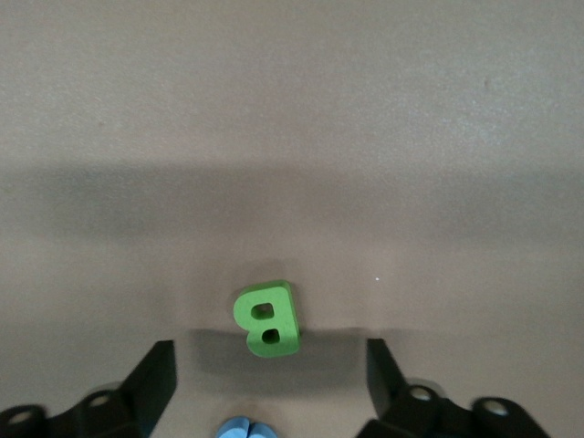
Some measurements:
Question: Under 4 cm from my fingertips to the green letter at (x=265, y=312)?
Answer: yes

